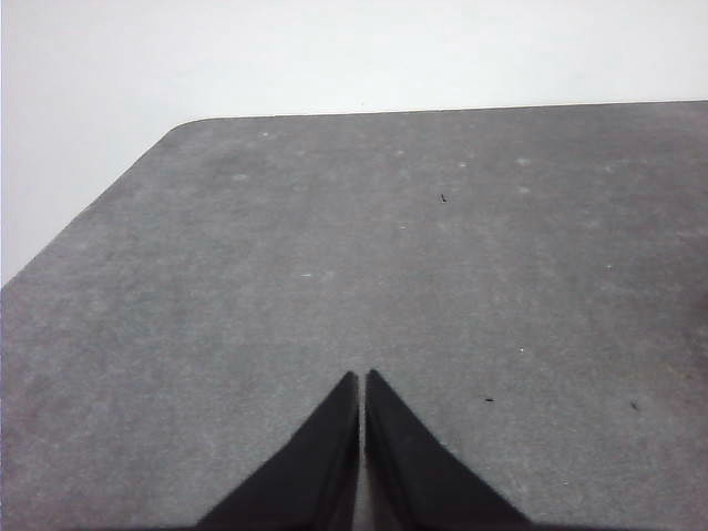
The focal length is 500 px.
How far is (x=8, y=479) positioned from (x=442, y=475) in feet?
0.828

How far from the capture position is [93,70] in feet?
2.185

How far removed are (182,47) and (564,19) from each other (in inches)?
18.99

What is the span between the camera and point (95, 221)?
463mm

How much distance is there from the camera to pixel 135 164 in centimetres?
58.1

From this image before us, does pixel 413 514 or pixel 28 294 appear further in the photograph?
pixel 28 294

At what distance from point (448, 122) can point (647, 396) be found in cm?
46.2

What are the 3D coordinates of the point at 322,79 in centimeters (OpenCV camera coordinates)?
(-4.1, -24.7, 66.8)

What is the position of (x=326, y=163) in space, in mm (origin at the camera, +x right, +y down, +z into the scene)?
(-31, -113, 556)

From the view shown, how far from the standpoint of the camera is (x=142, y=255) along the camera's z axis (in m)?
0.408

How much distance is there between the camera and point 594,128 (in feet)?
1.985

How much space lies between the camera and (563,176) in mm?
493

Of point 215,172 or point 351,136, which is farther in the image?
point 351,136

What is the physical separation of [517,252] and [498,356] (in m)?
0.119

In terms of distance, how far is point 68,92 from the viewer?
2.235 ft

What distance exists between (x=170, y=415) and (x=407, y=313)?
0.154 m

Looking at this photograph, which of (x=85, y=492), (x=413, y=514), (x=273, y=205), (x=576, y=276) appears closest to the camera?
(x=413, y=514)

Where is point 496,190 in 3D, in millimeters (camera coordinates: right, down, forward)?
(136, -72, 477)

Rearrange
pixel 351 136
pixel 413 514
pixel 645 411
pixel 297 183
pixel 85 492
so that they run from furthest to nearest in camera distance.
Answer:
pixel 351 136 > pixel 297 183 > pixel 645 411 > pixel 85 492 > pixel 413 514

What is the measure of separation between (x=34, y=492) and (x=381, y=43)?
593 millimetres

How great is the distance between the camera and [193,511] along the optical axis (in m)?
0.224

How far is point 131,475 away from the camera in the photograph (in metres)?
0.241

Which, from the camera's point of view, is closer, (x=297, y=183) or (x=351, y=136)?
(x=297, y=183)
